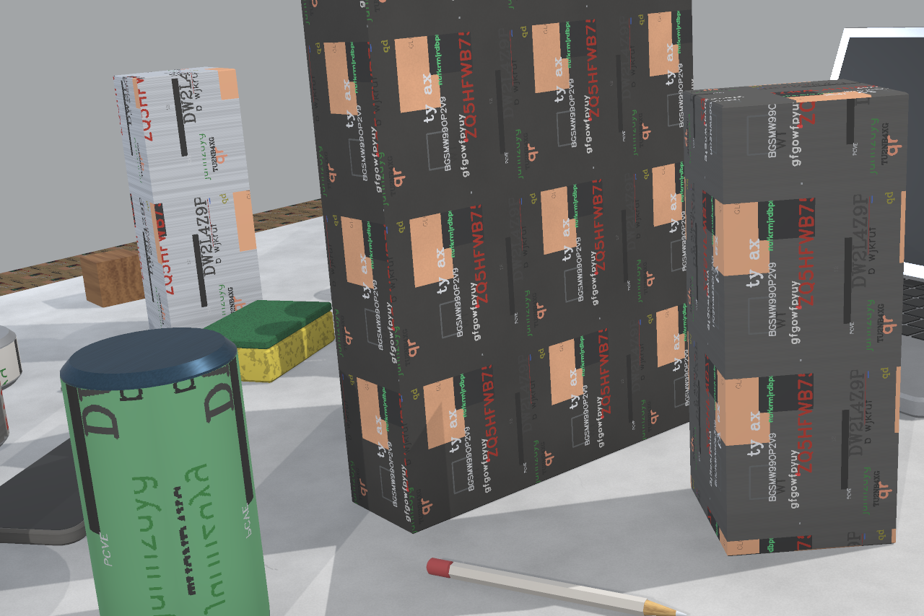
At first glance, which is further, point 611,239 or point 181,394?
point 611,239

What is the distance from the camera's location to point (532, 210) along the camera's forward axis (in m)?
0.567

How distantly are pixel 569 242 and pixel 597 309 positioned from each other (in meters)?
0.042

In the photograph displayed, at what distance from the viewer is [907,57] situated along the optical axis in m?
0.932

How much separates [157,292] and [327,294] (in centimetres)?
17.4

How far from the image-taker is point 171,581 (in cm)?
43.9

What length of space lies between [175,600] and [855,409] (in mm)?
286

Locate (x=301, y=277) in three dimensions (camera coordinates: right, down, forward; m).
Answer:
(-0.148, -0.028, 1.085)

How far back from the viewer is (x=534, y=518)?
56.2 centimetres

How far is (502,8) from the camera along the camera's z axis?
1.757ft

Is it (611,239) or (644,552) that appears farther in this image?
(611,239)

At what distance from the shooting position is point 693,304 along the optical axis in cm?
54.3

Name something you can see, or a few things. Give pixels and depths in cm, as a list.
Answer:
- box [795,311]: 48.3 cm

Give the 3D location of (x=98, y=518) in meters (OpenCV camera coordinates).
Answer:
(-0.135, 0.079, 0.439)

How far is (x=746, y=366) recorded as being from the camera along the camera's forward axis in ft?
1.604

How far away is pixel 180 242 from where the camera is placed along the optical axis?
854 millimetres

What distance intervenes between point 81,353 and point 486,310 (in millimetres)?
192

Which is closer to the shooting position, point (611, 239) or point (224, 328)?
point (611, 239)
